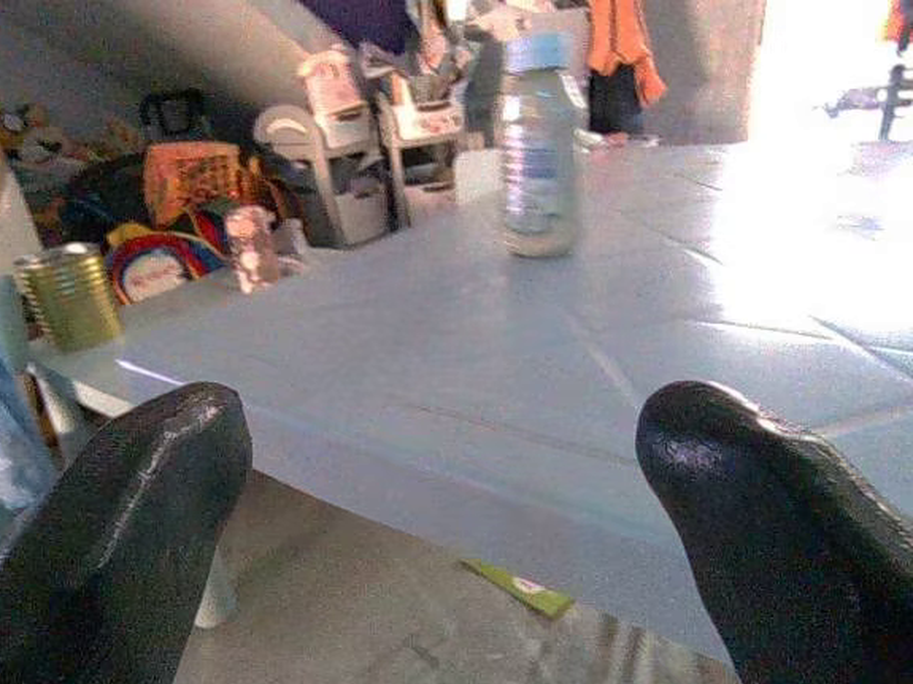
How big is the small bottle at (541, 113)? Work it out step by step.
Actual size ~ 14.1 cm
Edge pixels: (541, 34), (541, 256)
Size in pixels = 256 - 34 = 222 px
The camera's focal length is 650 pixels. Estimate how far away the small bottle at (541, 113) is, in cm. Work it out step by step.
Depth = focal length * actual size / size in pixels = 650 * 14.1 / 222 = 41.3 cm
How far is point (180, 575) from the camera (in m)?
0.08
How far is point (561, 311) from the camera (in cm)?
36.3
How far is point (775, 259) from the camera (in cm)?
40.6
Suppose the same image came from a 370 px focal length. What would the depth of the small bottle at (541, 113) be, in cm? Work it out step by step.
Depth = focal length * actual size / size in pixels = 370 * 14.1 / 222 = 23.5 cm
